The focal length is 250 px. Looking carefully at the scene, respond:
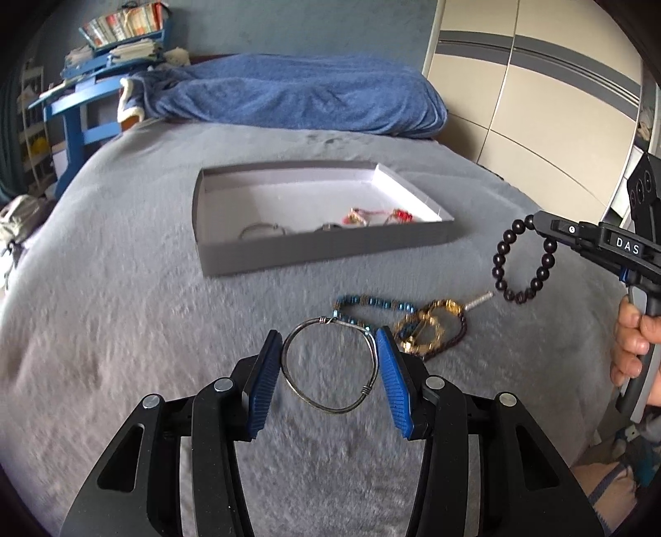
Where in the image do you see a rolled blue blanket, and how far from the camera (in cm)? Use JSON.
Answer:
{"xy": [298, 95], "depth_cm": 77.8}

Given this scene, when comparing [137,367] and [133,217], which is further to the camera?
[133,217]

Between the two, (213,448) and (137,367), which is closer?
(213,448)

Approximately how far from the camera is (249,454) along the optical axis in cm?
10.7

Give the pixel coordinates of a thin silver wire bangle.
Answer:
[331,366]

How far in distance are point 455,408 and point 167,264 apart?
0.242 meters

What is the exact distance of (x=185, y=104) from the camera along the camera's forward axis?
0.649 m

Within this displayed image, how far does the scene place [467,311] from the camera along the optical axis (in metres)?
0.218

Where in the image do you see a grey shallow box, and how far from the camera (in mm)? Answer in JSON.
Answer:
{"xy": [314, 248], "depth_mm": 223}

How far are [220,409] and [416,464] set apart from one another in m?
0.120

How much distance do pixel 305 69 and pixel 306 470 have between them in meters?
1.254

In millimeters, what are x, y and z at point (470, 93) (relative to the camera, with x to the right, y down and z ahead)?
(943, -1208, 1205)

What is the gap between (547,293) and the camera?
10.47 inches

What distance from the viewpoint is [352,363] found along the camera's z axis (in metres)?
0.164

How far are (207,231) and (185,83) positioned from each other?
2.909 feet

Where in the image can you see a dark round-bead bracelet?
(523, 260)

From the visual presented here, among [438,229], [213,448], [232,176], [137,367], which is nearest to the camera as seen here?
[213,448]

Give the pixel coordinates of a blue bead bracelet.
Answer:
(374, 304)

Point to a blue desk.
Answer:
[75, 105]

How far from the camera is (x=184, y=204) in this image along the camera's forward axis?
0.935 feet

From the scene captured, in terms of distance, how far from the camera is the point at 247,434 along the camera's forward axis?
61mm

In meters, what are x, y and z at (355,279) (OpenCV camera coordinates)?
(0.023, 0.006, 0.230)

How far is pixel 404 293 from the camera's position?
0.225 metres
